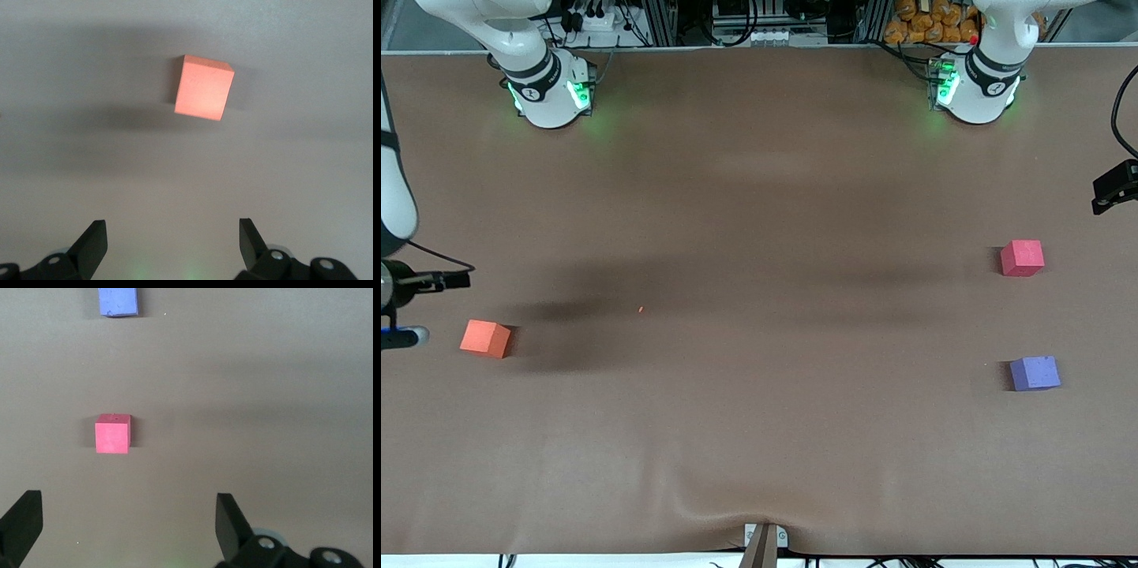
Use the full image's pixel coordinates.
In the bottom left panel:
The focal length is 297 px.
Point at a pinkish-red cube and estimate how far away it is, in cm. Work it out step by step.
Position in the image: (112, 434)
Edges: (112, 453), (113, 414)
Size in pixels = sqrt((113 - 112)^2 + (453 - 414)^2) = 39 px
Real size ≈ 7.6 cm
Distance from the camera = focal length * real size / size in pixels = 297 * 7.6 / 39 = 57.9 cm
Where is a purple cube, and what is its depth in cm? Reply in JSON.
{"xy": [118, 296], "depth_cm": 49.0}
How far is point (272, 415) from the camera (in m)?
0.590
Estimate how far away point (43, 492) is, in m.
0.638
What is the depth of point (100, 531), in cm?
65.6
